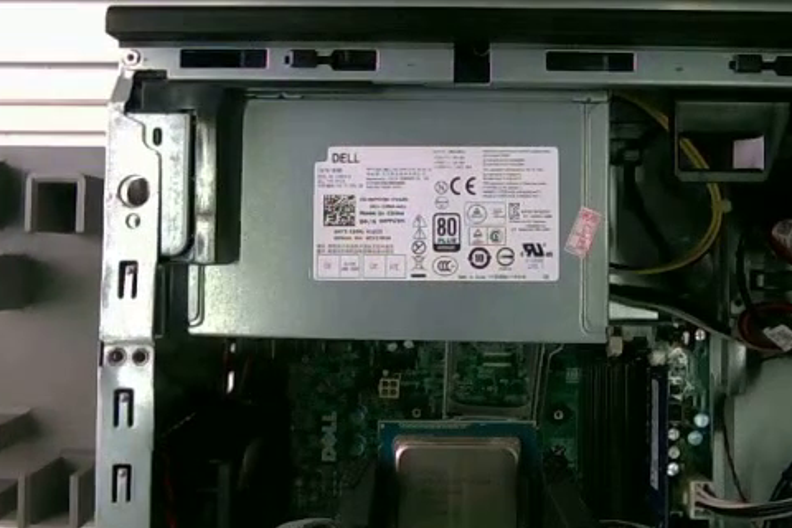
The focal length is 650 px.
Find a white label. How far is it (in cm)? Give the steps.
Position in the image: (418, 213)
Edge pixels: (314, 213), (558, 215)
Span in the image = sqrt((558 - 314)^2 + (215 - 213)^2) = 244 px
True span: about 7.7 cm
Depth = focal length * true span / span in the image = 650 * 7.7 / 244 = 20.5 cm
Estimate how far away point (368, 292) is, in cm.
20.7
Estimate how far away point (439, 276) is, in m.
0.21
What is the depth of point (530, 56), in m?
0.20
